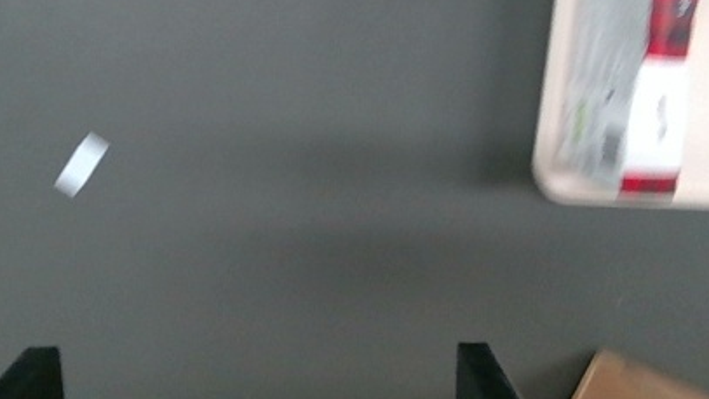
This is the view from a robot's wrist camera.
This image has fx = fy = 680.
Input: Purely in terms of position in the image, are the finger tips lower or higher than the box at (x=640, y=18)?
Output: In the image, the finger tips appear lower than the box at (x=640, y=18).
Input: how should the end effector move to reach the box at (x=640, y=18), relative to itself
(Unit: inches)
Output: The box is 8.9 inches right, 3.1 inches up and 11.0 inches forward.
